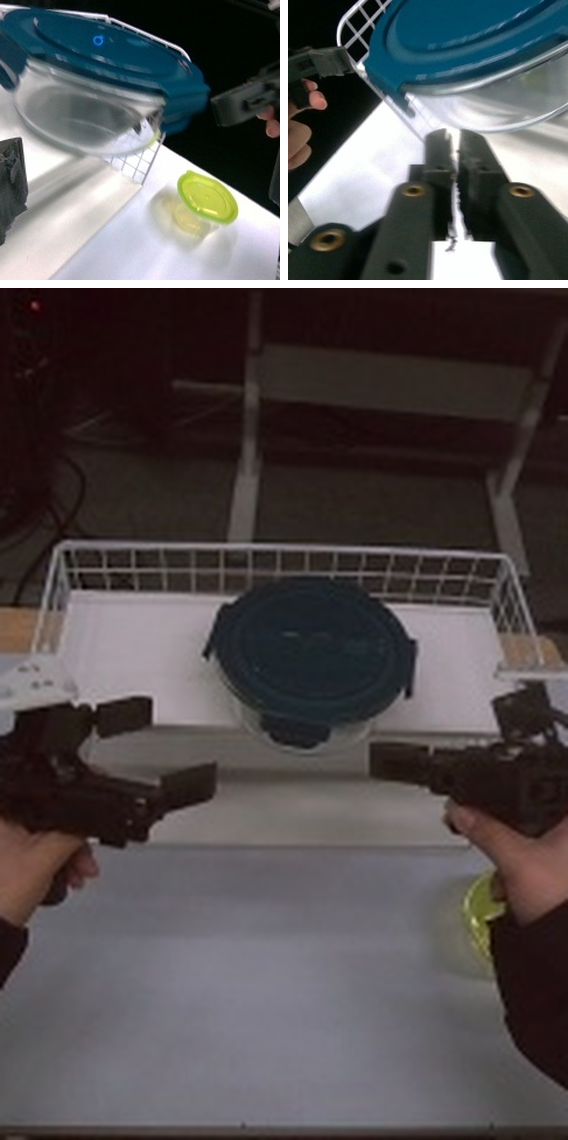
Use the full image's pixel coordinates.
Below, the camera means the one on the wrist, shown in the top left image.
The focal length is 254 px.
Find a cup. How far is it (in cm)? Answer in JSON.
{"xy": [204, 197], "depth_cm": 40.9}
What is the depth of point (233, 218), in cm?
38.8
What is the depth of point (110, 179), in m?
0.44
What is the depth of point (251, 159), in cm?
112.4
